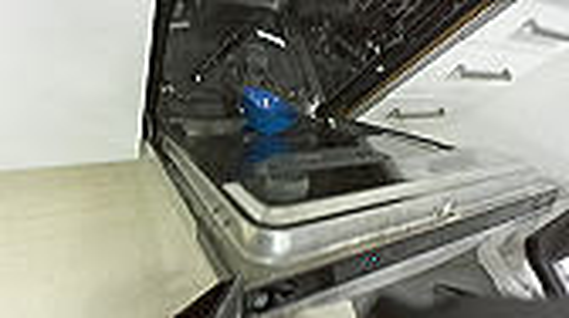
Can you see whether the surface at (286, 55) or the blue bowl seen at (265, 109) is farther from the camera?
The surface at (286, 55).
